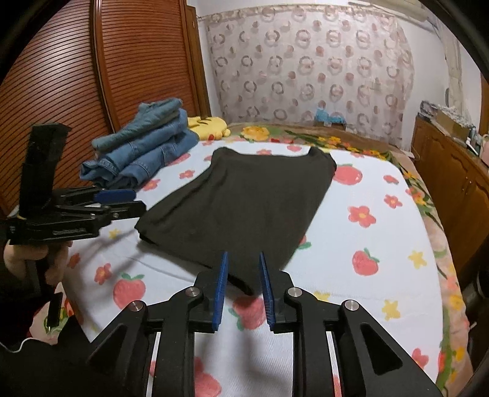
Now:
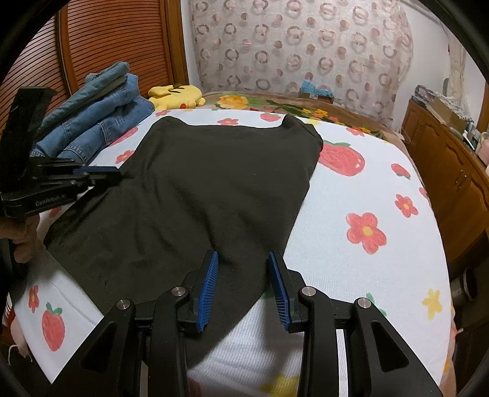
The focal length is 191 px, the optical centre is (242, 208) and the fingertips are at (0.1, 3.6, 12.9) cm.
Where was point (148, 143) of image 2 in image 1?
[216, 166]
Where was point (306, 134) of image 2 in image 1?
[325, 160]
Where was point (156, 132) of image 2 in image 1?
[220, 158]
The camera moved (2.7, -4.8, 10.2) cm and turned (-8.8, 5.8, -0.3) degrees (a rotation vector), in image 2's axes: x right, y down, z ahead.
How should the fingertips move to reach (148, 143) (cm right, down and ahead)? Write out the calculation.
In image 1: (216, 166)
Lens distortion: too large to triangulate
Depth by eye ≈ 21.9 cm
Right of the camera ≈ -12.4 cm
Down from the camera ≈ -8.5 cm
From the fingertips = (right, down, depth) - fingertips = (-12.4, -8.5, 21.9) - (0.1, 3.6, 12.9) = (-12.5, -12.1, 9.0) cm
Is that point where the fingertips would close? no
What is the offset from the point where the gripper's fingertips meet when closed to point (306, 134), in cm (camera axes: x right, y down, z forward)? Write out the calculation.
In image 1: (325, 160)
Lens distortion: small
Without the rotation = (325, 160) rotated by (8.8, -5.8, 0.3) degrees = (307, 130)
Disparity in y = 130 - 134 = -4 px, too small to triangulate
Depth by eye ≈ 22.6 cm
Right of the camera ≈ 8.3 cm
Down from the camera ≈ -9.7 cm
From the fingertips = (right, down, depth) - fingertips = (8.3, -9.7, 22.6) - (0.1, 3.6, 12.9) = (8.2, -13.3, 9.7) cm
Is that point where the fingertips would close? no
